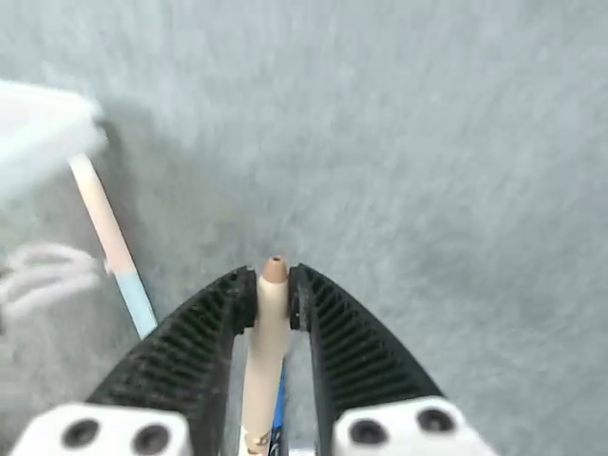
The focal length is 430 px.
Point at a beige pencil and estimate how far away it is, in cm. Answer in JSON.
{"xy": [269, 332], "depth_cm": 14.2}
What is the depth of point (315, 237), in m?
0.263
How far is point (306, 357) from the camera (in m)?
0.259
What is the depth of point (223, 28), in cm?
26.4
